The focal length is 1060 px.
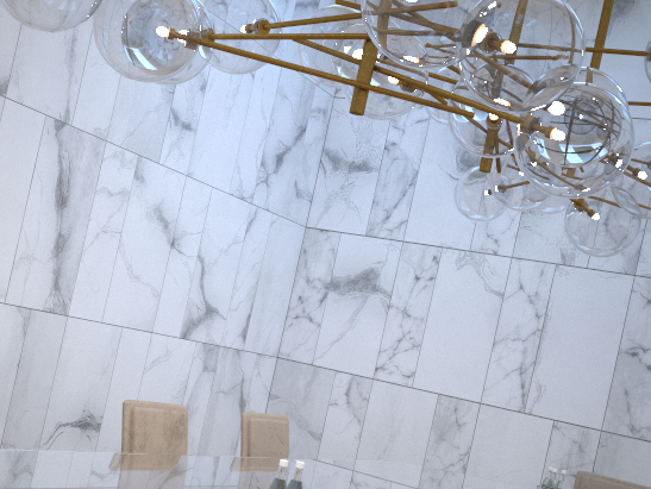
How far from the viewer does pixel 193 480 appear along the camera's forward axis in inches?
145

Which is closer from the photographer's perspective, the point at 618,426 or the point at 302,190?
the point at 618,426

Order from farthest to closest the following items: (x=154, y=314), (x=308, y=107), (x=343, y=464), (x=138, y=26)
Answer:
(x=308, y=107) > (x=154, y=314) > (x=343, y=464) > (x=138, y=26)

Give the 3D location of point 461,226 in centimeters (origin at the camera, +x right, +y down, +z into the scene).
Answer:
(116, -15, 927)

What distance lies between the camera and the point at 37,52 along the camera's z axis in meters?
6.65

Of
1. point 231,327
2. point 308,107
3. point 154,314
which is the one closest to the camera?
point 154,314

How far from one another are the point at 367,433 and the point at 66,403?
119 inches

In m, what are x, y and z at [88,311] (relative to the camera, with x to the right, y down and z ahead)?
(-1.68, 0.47, 7.39)

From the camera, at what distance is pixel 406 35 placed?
7.30ft

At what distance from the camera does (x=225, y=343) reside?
9013 mm

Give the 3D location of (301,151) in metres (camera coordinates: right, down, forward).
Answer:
(-0.22, -0.84, 9.70)

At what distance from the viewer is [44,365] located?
7.06m

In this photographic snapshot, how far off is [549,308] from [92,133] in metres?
3.98

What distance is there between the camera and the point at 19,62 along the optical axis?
653cm

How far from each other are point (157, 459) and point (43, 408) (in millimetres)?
3390

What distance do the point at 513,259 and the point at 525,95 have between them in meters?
6.69

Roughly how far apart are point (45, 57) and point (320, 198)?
3.74 metres

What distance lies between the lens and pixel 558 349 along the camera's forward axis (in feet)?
28.5

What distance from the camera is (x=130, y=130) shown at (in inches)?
297

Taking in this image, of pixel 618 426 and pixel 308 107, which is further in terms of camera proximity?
pixel 308 107

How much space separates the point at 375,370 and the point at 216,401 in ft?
4.75

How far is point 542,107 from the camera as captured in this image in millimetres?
2497

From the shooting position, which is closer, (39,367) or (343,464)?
(343,464)
